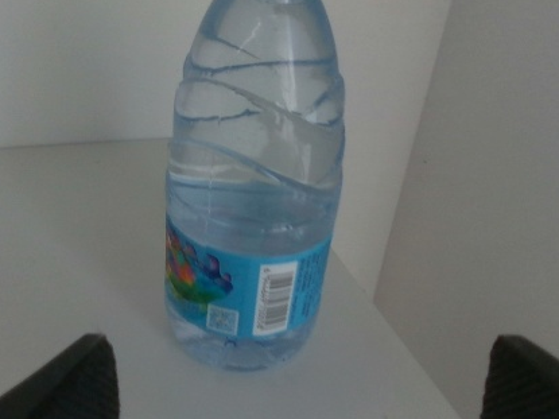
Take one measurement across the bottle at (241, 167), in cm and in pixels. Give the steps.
True size ≈ 6.1 cm
Edges: (169, 163), (341, 174)
Size in pixels = √((341 - 169)² + (174 - 163)²) = 172 px
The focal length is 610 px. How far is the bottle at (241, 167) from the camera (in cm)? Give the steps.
Distance from the camera = focal length × true size / size in pixels = 610 × 6.1 / 172 = 21.6 cm
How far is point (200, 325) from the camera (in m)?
0.230
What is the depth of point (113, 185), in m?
0.355
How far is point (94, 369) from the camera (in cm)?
10.3
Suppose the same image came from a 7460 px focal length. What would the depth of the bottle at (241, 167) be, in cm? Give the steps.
Distance from the camera = focal length × true size / size in pixels = 7460 × 6.1 / 172 = 264.6 cm
